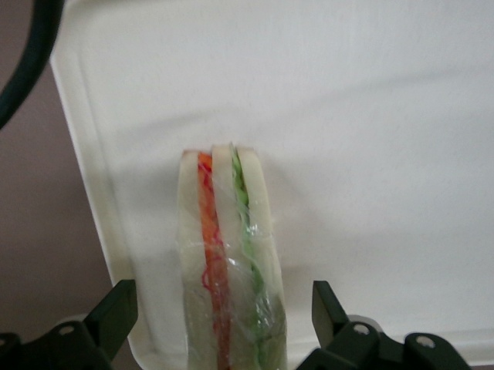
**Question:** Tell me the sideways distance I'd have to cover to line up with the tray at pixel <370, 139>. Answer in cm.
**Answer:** right 8.7 centimeters

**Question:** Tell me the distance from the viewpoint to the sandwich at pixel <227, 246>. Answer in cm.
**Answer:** about 14.5 centimeters

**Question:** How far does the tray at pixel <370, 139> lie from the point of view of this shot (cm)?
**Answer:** about 18.3 centimeters

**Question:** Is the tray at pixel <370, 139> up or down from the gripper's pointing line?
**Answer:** up

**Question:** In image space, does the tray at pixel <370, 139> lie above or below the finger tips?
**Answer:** above

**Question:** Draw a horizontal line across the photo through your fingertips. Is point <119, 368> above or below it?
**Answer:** below

